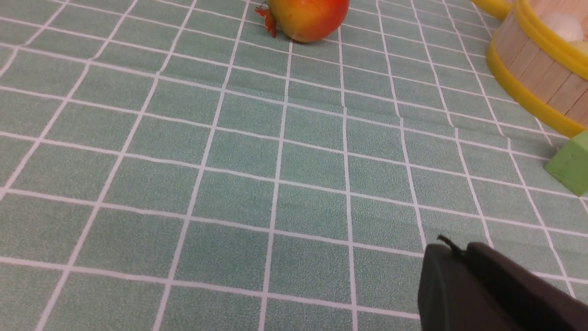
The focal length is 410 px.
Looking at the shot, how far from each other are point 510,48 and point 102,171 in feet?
1.285

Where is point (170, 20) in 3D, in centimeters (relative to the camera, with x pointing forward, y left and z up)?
(37.1, 11.2, 13.3)

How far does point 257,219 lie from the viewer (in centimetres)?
25.0

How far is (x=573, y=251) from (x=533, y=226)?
0.030m

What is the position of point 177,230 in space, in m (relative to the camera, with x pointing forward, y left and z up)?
(0.233, 0.067, -0.034)

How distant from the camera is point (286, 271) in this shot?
0.231 meters

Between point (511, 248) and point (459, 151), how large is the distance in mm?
89

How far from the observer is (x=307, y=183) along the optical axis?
27.8cm

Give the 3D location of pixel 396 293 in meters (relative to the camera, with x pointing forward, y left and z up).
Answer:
(0.238, -0.057, -0.071)

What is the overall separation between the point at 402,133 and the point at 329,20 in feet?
0.397

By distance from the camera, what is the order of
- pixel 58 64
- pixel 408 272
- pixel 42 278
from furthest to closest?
pixel 58 64 > pixel 408 272 > pixel 42 278

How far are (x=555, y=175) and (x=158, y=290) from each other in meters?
0.316

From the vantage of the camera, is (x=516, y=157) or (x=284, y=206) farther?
(x=516, y=157)

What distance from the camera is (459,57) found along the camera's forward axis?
1.478ft

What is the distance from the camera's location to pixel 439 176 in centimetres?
31.3

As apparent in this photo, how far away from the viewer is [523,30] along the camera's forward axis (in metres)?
0.402

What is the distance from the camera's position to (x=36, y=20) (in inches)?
12.99

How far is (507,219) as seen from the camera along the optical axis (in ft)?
0.980

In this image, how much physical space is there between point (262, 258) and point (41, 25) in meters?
0.262

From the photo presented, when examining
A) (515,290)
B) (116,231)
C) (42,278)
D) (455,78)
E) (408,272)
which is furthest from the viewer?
(455,78)

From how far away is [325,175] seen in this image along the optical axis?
0.941 ft

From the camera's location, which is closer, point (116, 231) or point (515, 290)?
point (515, 290)

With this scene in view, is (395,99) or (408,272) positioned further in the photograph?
(395,99)
